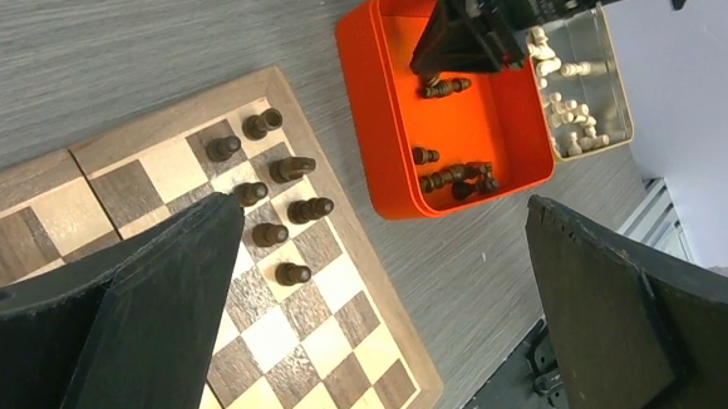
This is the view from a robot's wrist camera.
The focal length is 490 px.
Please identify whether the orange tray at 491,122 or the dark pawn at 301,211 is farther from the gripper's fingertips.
the orange tray
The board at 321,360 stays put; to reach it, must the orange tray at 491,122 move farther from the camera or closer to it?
closer
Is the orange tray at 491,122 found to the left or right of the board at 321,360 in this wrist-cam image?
right
